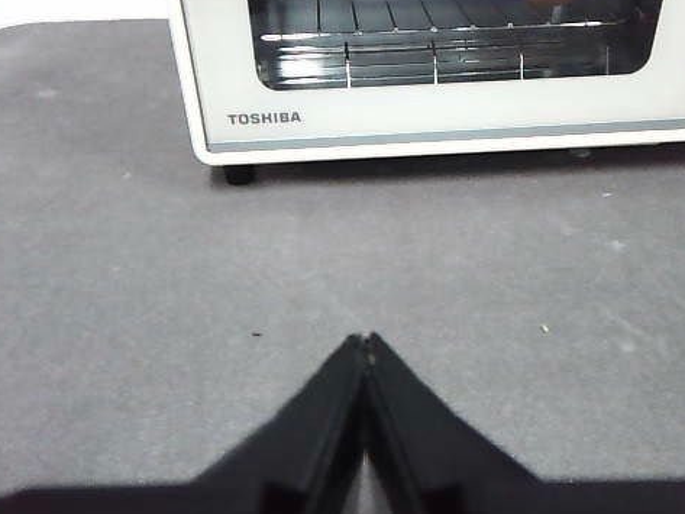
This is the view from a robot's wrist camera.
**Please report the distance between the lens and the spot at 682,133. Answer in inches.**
The depth is 15.1 inches.

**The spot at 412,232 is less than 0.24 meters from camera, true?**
no

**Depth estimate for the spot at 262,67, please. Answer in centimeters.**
Maybe 35.1 centimeters.

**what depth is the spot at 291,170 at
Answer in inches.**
Roughly 16.8 inches.

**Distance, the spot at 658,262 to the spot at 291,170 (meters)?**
Straight line: 0.224 meters.

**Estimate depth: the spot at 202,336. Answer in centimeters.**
The spot at 202,336 sits about 30.5 centimeters away.

